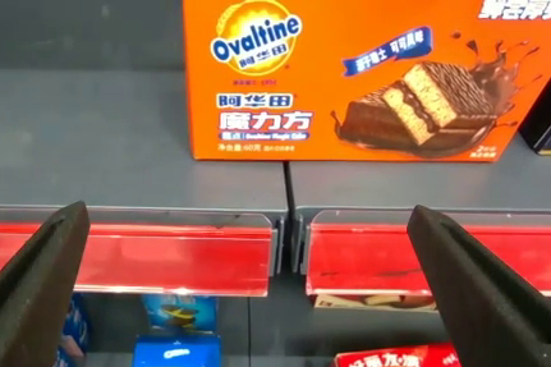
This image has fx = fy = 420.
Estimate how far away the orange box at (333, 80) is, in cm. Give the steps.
Real span ~ 16.9 cm
Edges: (188, 80), (547, 80)
Span in the image = 547 - 188 = 359 px
Distance from the camera = focal length * real span / span in the image = 420 * 16.9 / 359 = 19.8 cm
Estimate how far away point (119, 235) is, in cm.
21.0
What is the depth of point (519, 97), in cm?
20.2
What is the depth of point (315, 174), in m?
0.230
